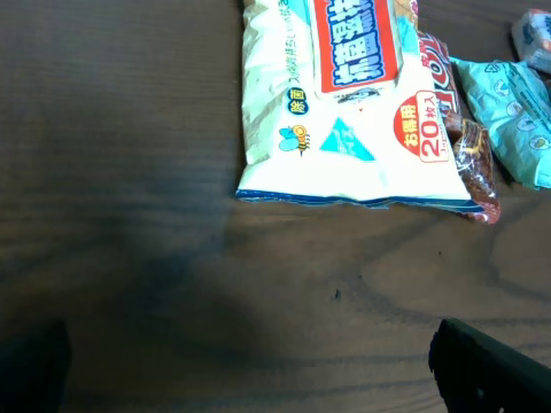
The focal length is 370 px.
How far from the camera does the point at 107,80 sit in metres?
0.199

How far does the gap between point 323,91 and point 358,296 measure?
4.45 inches

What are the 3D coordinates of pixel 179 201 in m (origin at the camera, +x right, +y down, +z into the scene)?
(-0.049, -0.003, 0.185)

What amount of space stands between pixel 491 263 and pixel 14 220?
266 millimetres

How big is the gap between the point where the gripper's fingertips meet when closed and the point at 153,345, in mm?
79

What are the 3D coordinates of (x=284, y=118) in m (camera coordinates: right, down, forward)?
(0.004, -0.045, 0.191)

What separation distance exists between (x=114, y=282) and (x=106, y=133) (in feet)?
0.256

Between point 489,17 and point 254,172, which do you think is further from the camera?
point 489,17

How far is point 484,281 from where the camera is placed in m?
0.234

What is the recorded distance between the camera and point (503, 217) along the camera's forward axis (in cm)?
26.3

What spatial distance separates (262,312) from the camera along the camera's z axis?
17.8 cm

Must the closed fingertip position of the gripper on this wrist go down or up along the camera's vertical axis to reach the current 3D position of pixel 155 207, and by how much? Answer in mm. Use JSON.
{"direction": "up", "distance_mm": 34}

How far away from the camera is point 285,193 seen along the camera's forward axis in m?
0.185

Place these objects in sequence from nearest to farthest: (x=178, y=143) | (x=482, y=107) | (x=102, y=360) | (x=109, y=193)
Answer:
1. (x=102, y=360)
2. (x=109, y=193)
3. (x=178, y=143)
4. (x=482, y=107)

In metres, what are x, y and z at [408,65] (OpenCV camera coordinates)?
(0.069, -0.074, 0.200)

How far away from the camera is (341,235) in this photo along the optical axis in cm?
21.1

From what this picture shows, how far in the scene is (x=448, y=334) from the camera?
0.299 feet

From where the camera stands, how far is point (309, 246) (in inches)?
7.94

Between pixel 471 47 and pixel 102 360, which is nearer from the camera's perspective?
pixel 102 360

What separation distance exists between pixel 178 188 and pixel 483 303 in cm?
18.8

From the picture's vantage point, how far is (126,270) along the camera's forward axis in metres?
0.163

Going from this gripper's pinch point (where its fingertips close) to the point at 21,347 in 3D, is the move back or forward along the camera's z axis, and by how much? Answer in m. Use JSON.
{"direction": "back", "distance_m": 0.022}

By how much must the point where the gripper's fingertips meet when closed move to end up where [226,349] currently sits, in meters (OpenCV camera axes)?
(-0.014, 0.030, 0.071)

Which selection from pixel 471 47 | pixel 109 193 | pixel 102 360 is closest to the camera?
pixel 102 360

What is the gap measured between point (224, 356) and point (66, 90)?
0.516 feet

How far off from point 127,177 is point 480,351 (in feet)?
0.526

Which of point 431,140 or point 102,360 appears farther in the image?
point 431,140
